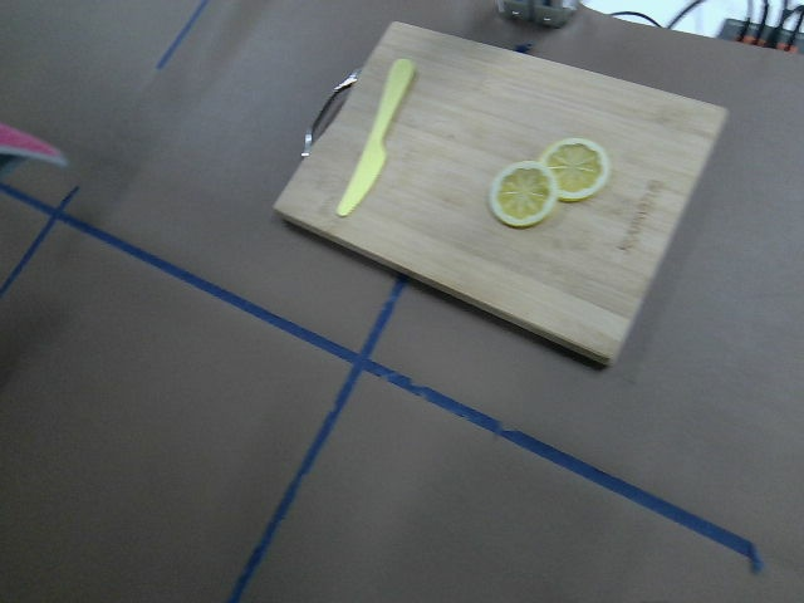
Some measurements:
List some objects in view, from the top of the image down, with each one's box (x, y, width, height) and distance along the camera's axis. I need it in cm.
1. wooden cutting board: [275, 23, 451, 340], 45.3 cm
2. yellow plastic knife: [337, 59, 79, 157], 56.2 cm
3. lemon slice: [539, 138, 72, 63], 48.4 cm
4. lemon slice: [489, 161, 69, 66], 48.7 cm

